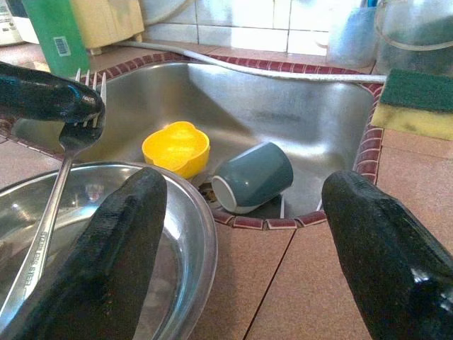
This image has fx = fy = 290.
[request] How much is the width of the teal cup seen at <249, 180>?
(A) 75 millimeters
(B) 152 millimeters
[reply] A
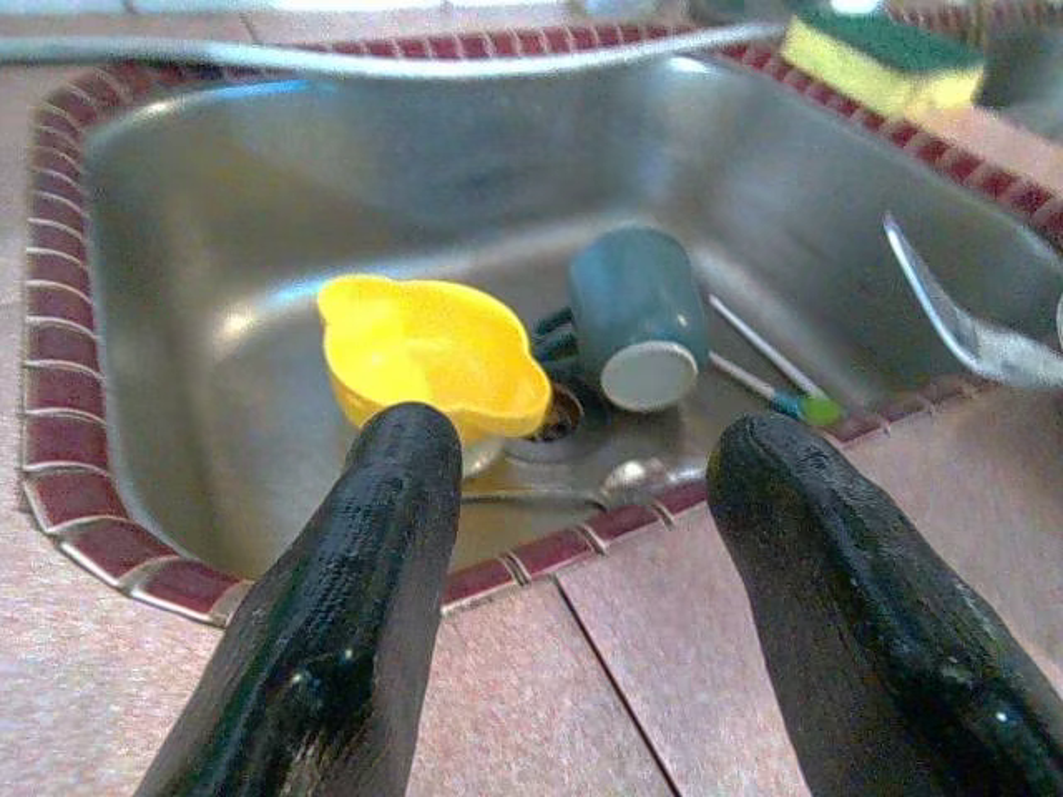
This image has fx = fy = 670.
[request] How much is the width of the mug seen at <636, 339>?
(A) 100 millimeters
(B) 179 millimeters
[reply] A
